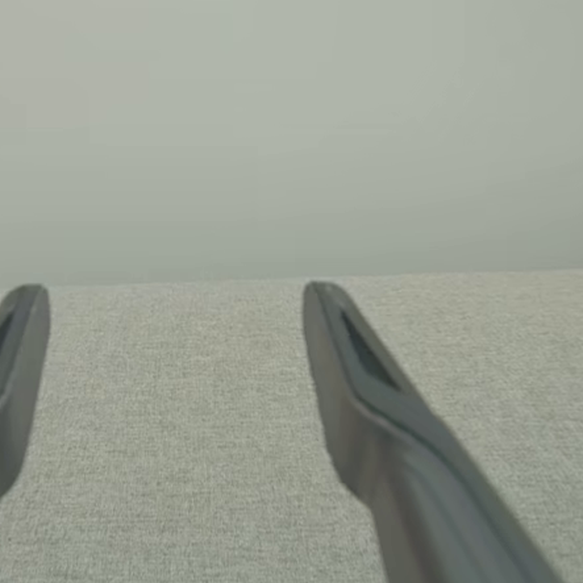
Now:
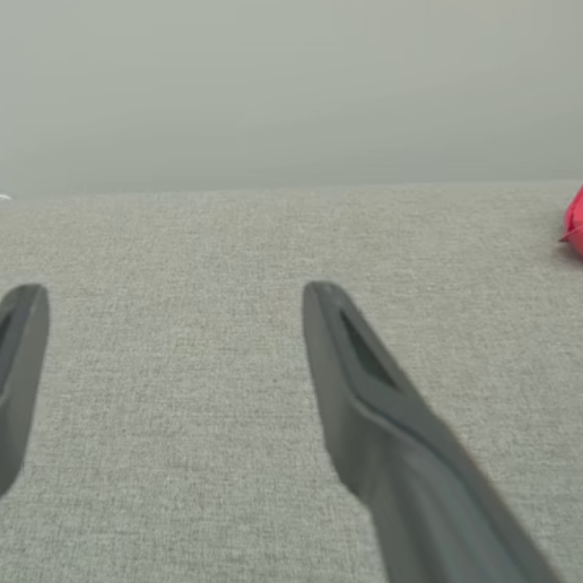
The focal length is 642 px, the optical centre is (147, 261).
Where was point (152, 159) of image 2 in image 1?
[77, 247]
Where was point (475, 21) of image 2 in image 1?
[370, 124]
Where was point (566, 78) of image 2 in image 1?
[454, 174]
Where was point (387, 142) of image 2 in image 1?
[298, 231]
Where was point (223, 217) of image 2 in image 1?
[132, 313]
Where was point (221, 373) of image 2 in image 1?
[117, 474]
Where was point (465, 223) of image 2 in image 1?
hidden
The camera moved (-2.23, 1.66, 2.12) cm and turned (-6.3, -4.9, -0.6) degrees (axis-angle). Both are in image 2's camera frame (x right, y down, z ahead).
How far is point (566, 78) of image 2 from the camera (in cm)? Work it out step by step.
In image 1: (454, 174)
Lens distortion: too large to triangulate
Depth by eye ≈ 61.3 cm
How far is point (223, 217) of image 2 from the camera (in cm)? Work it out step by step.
In image 1: (132, 313)
Lens distortion: small
Corrected for the turn = (132, 313) rotated by (6.3, 4.9, 0.6) degrees = (187, 242)
Parallax in x = 187 - 223 = -36 px
Pixels from centre = 187 - 147 = 40 px
Depth = (focal length · move right - pixels from centre · move ahead) / parallax = (642 · (-2.23) - 40 · 2.12) / (-36) = (-1431.66 - 84.8) / (-36) = -1516.46 / (-36) = 42.1 cm
